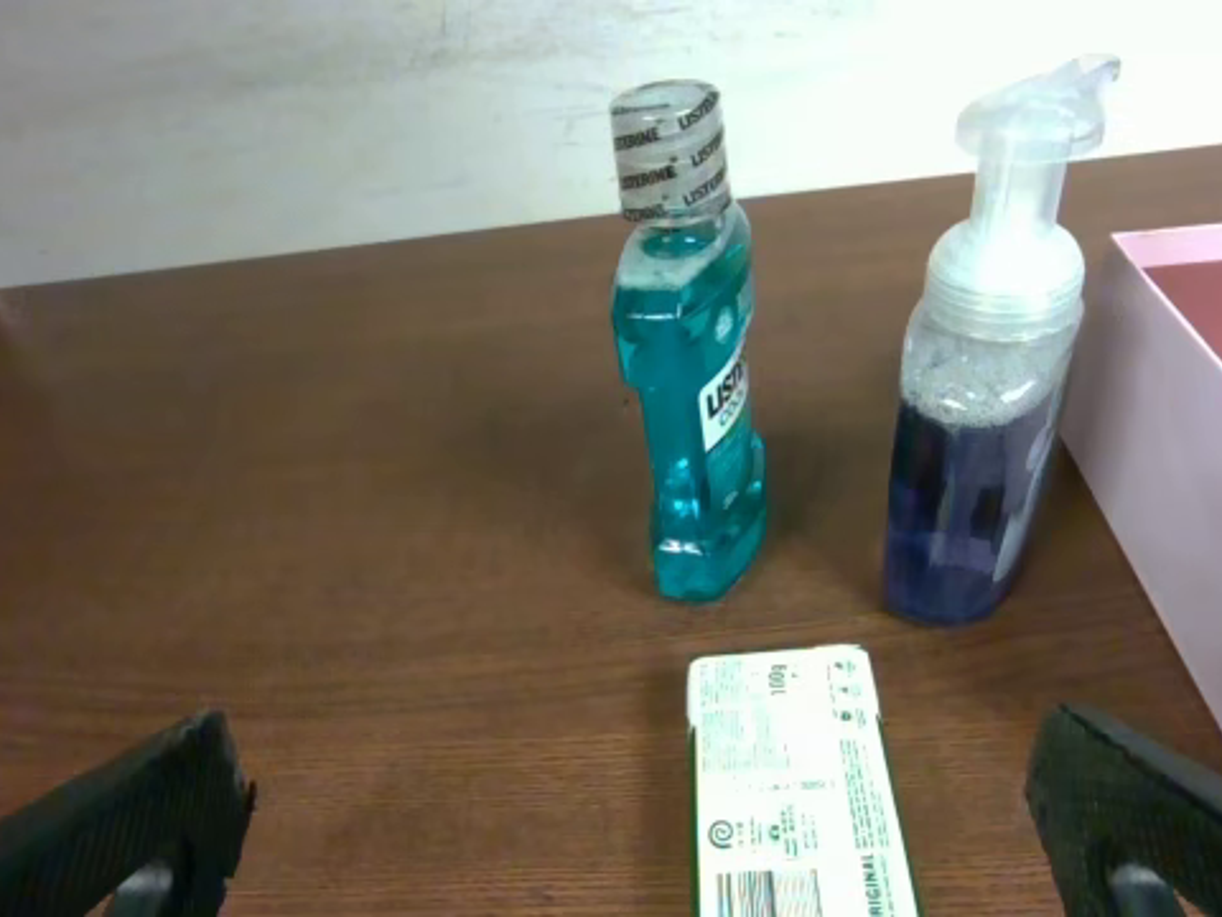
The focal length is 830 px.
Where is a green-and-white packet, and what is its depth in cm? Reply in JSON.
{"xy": [795, 790], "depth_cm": 23.1}
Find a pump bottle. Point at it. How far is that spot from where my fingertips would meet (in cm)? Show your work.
Where the fingertips would meet: at (639, 753), depth ≈ 9.5 cm
Pump bottle: at (976, 383), depth ≈ 23.1 cm
Forward = object depth − fingertip depth = 23.1 − 9.5 = 13.6 cm
Right of the fingertips ≈ 9.3 cm
Down from the fingertips ≈ -5.5 cm
Straight-line distance = √(forward² + right² + down²) = √(13.6² + 9.3² + (-5.5)²) = 17.4 cm
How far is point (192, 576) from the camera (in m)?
0.360
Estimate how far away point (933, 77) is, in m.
0.523
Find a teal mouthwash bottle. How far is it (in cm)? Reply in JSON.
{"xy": [693, 383], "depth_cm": 25.3}
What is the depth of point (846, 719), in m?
0.247
